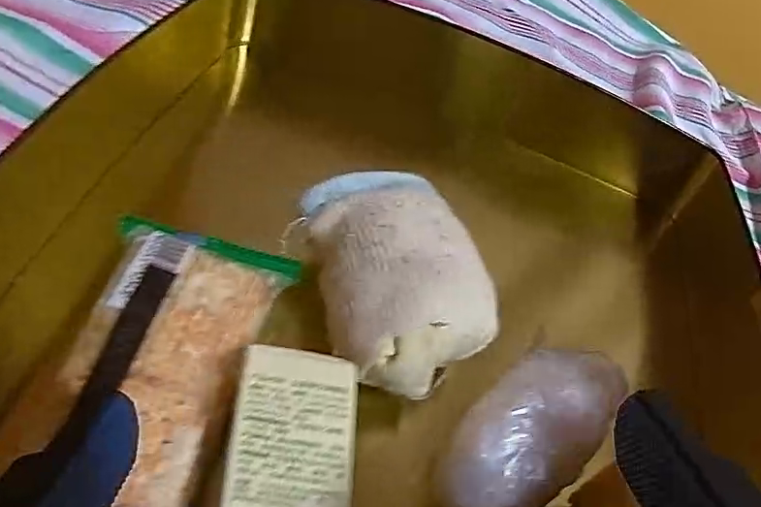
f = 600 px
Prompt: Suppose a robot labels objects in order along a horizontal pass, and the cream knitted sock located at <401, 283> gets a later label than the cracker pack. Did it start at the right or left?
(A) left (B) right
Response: (A) left

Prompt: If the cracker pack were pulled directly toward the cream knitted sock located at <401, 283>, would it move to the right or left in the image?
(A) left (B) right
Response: (B) right

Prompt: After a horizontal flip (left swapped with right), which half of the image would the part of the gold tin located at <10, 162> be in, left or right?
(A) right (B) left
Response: (A) right

